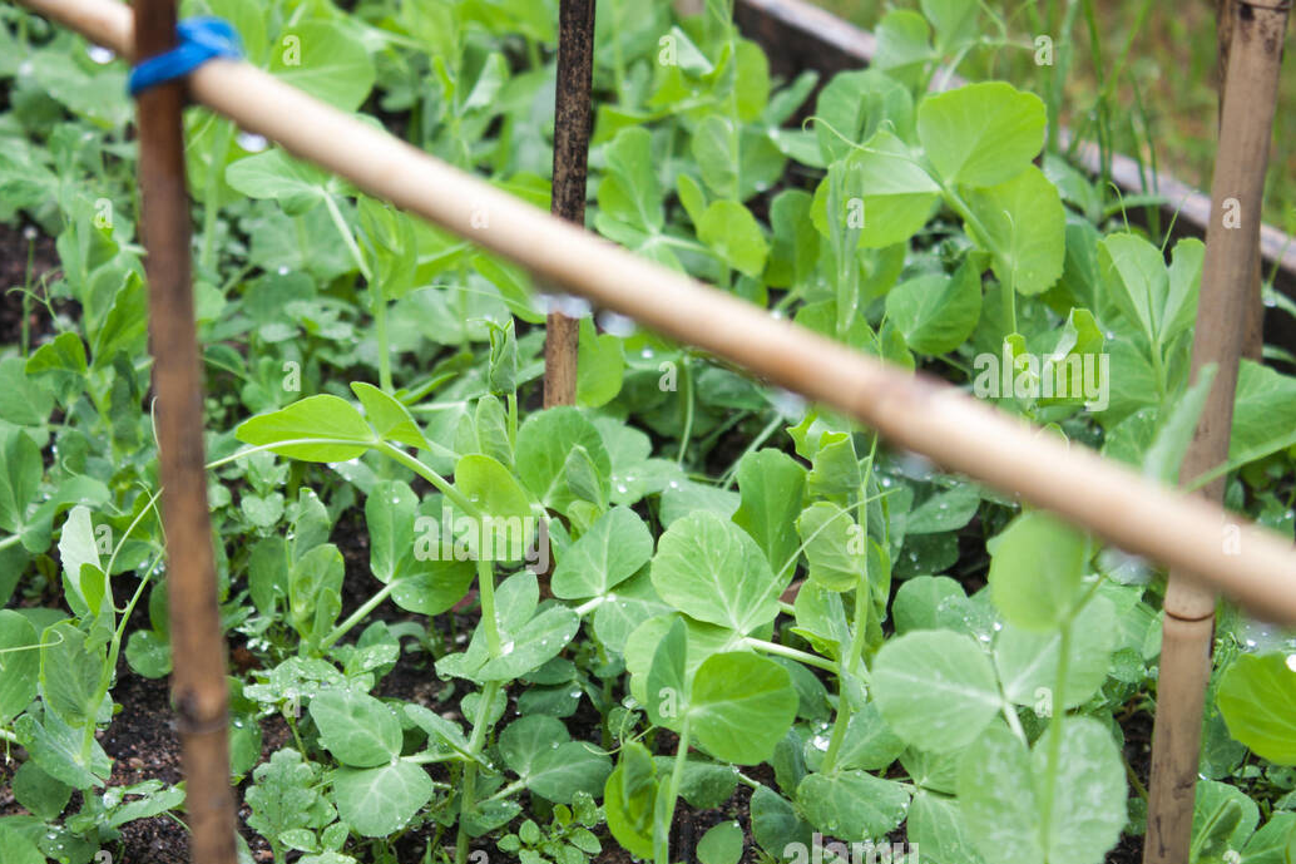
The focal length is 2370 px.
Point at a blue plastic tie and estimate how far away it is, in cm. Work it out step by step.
Location: (188, 53)
Edges: (132, 83), (232, 28)
Size in pixels = √((232 − 132)² + (83 − 28)²) = 114 px
Actual size ≈ 3.2 cm
Depth = focal length × actual size / size in pixels = 2370 × 3.2 / 114 = 66.5 cm
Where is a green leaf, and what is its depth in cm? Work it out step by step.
Location: (1023, 795)
Edges: (963, 811), (1126, 788)
Size in pixels = √((1126 − 963)² + (811 − 788)²) = 165 px
Actual size ≈ 4.9 cm
Depth = focal length × actual size / size in pixels = 2370 × 4.9 / 165 = 70.4 cm
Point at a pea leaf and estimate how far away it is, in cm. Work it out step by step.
Location: (311, 432)
Edges: (235, 429), (377, 435)
Size in pixels = √((377 − 235)² + (435 − 429)²) = 142 px
Actual size ≈ 5.4 cm
Depth = focal length × actual size / size in pixels = 2370 × 5.4 / 142 = 90.1 cm
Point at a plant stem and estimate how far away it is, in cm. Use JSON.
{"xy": [661, 863], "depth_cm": 79.0}
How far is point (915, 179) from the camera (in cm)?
101.2
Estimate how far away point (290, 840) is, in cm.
85.6
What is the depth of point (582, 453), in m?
0.914
